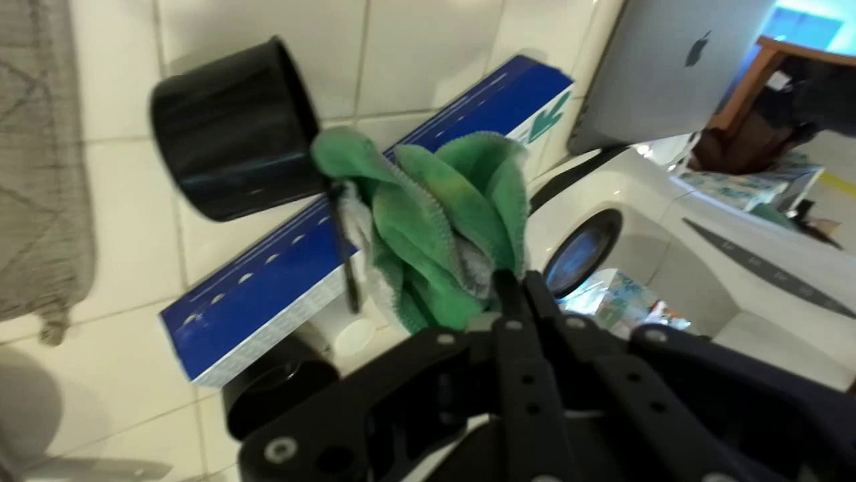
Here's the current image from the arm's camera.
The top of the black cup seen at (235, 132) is 8 centimetres above the countertop.
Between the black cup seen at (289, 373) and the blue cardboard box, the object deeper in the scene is the black cup.
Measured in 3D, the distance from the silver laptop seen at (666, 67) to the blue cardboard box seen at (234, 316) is 51 centimetres.
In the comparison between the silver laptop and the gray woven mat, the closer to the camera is the gray woven mat.
